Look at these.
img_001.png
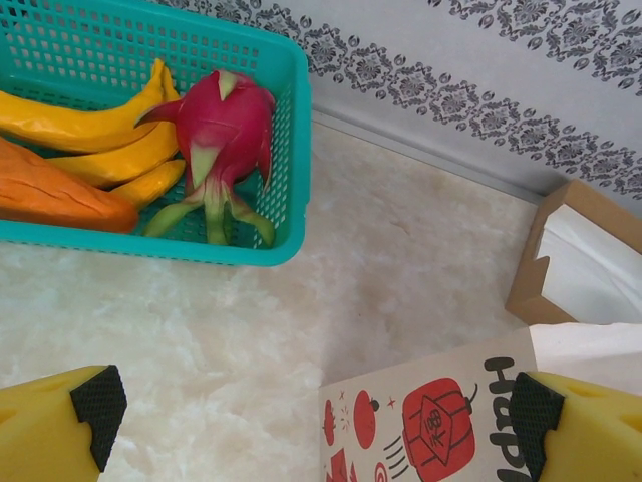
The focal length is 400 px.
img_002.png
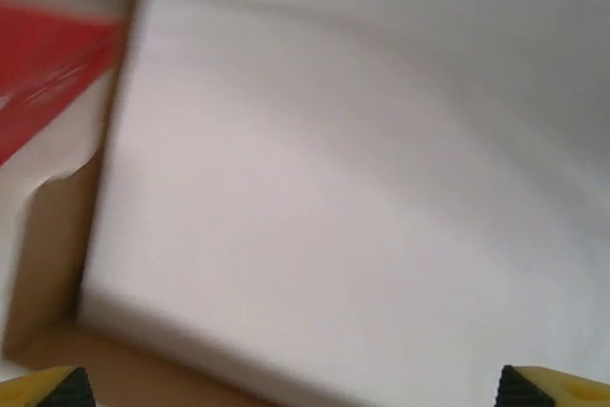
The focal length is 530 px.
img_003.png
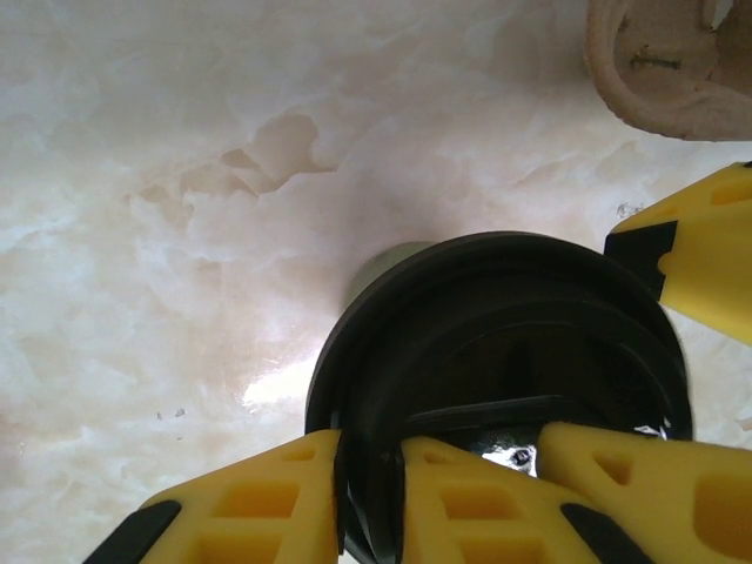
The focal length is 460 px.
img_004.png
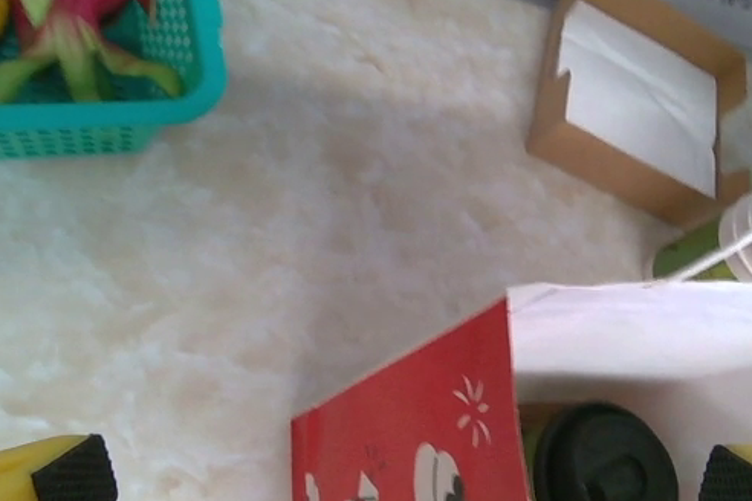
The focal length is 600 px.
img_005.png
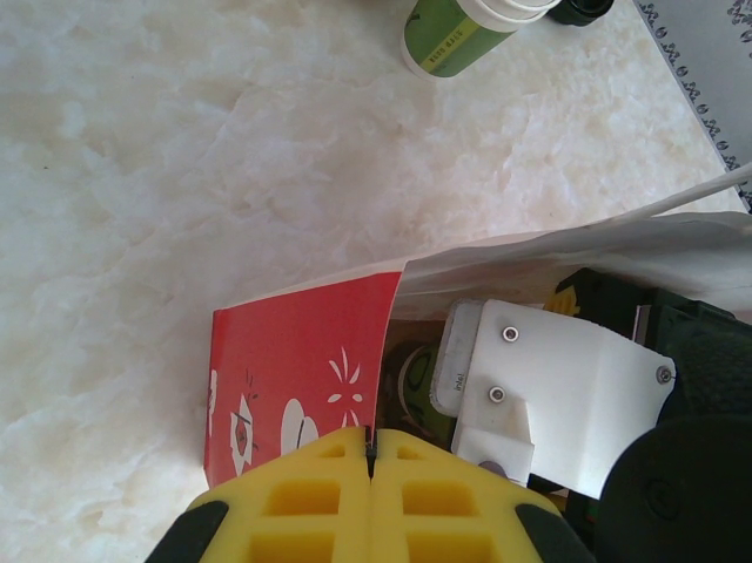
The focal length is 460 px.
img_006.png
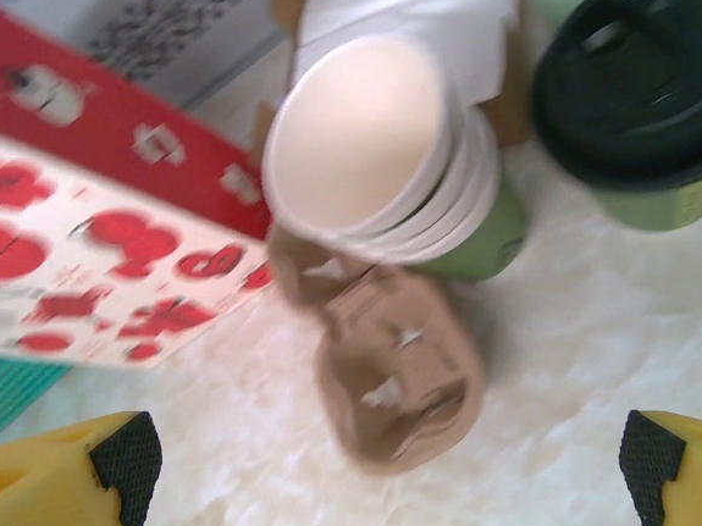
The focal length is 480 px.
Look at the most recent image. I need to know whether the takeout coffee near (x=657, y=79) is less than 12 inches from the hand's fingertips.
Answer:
yep
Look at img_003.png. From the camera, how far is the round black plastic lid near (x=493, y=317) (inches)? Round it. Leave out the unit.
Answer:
3
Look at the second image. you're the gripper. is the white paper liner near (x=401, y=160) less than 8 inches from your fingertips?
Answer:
yep
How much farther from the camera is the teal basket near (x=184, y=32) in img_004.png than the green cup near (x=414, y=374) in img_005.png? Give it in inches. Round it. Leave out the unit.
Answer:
2
